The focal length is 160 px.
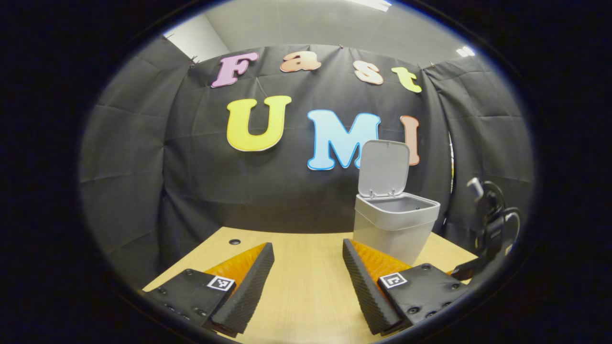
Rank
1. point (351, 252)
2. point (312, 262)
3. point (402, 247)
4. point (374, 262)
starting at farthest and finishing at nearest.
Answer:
1. point (312, 262)
2. point (402, 247)
3. point (351, 252)
4. point (374, 262)

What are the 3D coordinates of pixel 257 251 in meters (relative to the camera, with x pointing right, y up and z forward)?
(-0.043, -0.079, 0.121)

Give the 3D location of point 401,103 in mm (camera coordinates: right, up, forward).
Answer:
(615, 520, 722)

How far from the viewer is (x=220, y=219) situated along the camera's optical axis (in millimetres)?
761

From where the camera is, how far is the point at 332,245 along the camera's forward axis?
65.0cm

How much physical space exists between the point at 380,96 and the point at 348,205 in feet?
2.463

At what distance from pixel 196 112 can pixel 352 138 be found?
94.5cm

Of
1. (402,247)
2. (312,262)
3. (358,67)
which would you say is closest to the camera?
(402,247)

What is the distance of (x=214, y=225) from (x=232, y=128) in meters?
0.641

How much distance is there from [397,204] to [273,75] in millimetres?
988

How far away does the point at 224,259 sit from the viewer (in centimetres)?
46.2

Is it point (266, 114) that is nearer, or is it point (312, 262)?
point (312, 262)

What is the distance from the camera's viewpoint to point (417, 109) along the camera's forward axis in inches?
28.40

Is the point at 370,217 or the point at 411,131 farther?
the point at 411,131

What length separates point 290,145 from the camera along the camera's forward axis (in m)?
0.736

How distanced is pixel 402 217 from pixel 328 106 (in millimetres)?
692

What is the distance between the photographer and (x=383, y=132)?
73.6 cm

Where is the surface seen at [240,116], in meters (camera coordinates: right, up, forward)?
(-0.342, 0.360, 0.709)

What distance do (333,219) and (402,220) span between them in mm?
500

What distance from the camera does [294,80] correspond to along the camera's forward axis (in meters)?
0.718

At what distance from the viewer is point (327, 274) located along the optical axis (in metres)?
0.427

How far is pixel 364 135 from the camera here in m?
0.712
